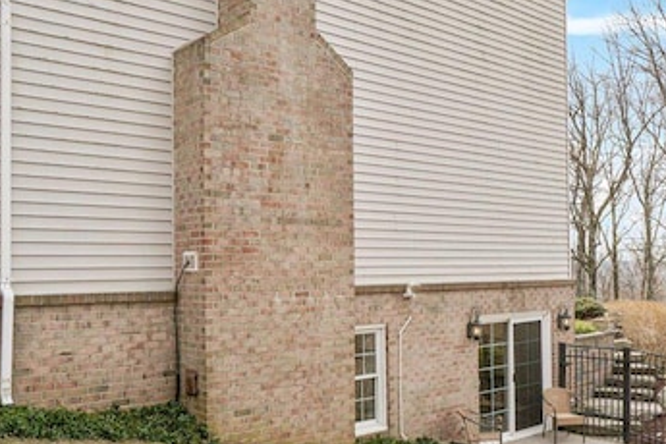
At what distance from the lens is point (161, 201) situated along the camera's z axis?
7.82 metres

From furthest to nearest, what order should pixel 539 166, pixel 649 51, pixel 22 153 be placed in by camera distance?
pixel 649 51, pixel 539 166, pixel 22 153

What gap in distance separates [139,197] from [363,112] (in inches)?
132

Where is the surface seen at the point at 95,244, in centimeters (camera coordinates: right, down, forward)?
(-246, 26, 738)

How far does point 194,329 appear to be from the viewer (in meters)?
7.45

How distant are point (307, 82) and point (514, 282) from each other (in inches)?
203

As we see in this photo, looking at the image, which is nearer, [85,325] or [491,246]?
[85,325]

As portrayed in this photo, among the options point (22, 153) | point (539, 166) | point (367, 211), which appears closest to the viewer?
point (22, 153)

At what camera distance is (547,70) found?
39.5 feet

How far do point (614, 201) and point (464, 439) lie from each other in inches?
810

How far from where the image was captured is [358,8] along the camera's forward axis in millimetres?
9571

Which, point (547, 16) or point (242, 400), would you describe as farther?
point (547, 16)

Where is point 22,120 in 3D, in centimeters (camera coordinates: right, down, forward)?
(-301, -97, 710)

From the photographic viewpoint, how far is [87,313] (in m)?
7.24

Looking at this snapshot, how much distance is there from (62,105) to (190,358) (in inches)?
116

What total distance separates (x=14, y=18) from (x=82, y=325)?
3112 millimetres

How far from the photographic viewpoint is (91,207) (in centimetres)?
740

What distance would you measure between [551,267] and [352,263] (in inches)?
197

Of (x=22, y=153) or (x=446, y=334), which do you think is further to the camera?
(x=446, y=334)

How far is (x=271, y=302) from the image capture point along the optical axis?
25.5 ft

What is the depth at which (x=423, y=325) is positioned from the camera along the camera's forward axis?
9.81 meters

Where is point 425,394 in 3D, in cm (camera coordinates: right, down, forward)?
(141, 262, 972)

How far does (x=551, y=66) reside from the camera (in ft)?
39.7
